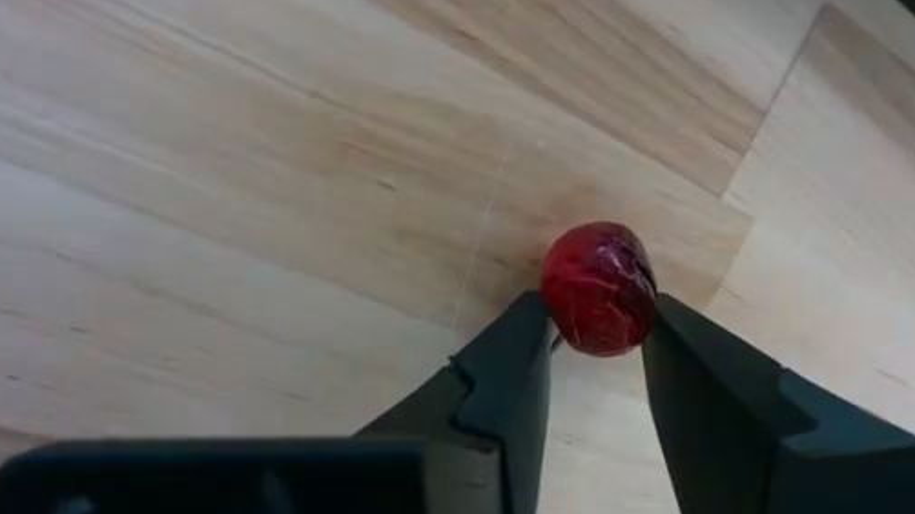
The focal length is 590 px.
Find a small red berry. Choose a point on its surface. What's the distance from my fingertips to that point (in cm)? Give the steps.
Where the fingertips would meet: at (597, 317), depth ≈ 11.0 cm
Small red berry: at (596, 285), depth ≈ 10.0 cm
Ahead = object depth - fingertip depth = 10.0 - 11.0 = -1.0 cm
Right of the fingertips ≈ -0.1 cm
Down from the fingertips ≈ -0.7 cm
Distance = √(ahead² + right² + down²) = √((-1.0)² + (-0.1)² + (-0.7)²) = 1.2 cm
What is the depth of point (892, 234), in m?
0.134
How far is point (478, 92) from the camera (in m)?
0.100
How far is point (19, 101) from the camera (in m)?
0.082
